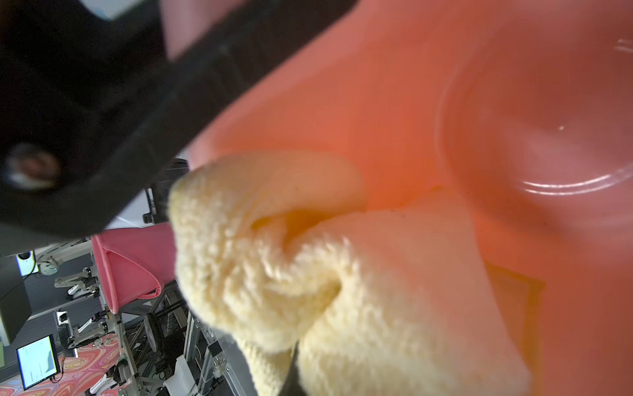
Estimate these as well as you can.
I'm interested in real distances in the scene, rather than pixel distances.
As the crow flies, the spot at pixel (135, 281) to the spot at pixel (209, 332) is 0.22 m.
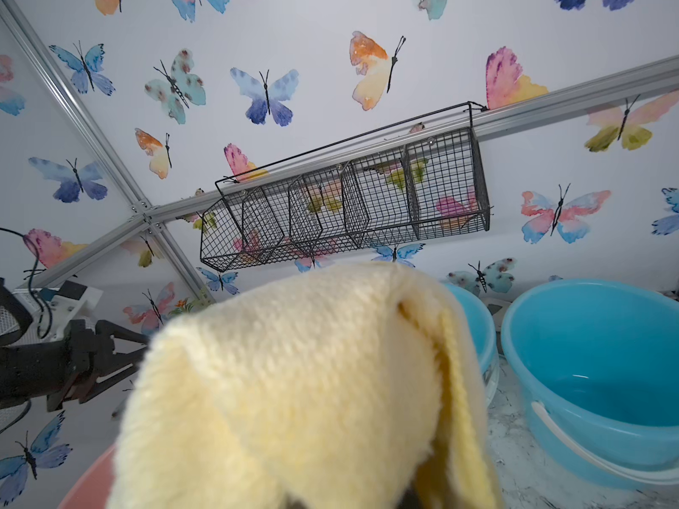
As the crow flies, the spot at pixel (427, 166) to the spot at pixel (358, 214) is 0.17 m.
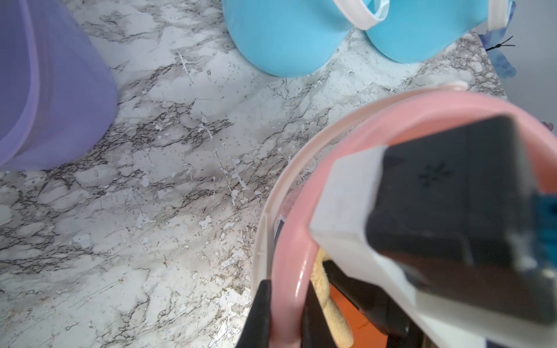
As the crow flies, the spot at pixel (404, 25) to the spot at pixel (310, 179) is 0.31 m.
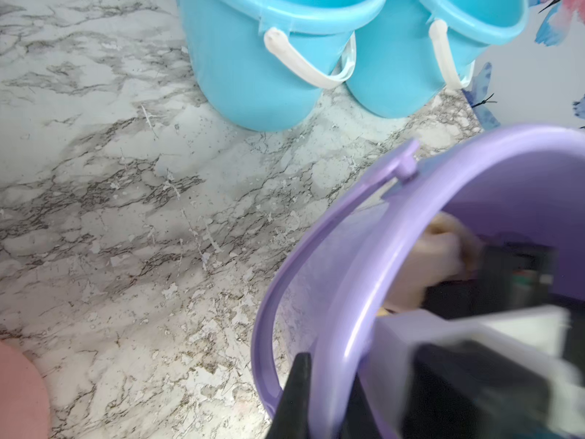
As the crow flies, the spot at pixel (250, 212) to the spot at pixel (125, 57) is 0.24 m.
